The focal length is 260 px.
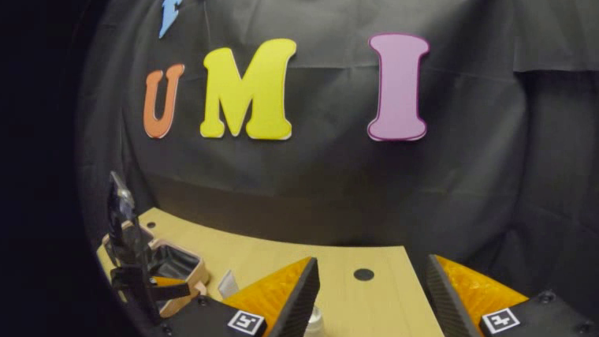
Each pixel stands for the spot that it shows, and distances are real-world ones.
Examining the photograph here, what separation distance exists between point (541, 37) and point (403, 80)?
19.50 inches

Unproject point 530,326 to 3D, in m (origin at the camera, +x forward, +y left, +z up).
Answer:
(0.039, -0.063, -0.057)

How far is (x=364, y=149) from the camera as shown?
2.343 ft

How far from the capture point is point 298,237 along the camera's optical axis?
0.836 m

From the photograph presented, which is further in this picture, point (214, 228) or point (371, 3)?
point (214, 228)

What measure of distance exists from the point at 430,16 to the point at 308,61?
39.9 cm

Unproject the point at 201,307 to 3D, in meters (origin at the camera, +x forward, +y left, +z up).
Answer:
(0.079, 0.042, -0.057)

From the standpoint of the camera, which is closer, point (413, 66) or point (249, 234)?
point (413, 66)

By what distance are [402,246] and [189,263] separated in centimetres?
65.6

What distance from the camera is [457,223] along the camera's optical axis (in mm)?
708

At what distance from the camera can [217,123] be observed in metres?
0.804

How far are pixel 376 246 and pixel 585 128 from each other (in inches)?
30.46

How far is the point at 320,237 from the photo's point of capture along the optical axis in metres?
0.818

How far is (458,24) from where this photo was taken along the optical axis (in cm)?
55.5

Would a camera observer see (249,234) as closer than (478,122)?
No

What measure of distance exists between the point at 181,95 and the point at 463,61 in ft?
3.050

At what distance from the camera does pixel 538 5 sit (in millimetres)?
378

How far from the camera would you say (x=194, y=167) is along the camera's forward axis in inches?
33.78

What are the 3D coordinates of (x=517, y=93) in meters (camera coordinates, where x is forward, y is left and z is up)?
(0.575, -0.670, 0.284)

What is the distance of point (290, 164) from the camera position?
0.773 meters

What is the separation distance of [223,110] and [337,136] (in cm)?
38.0
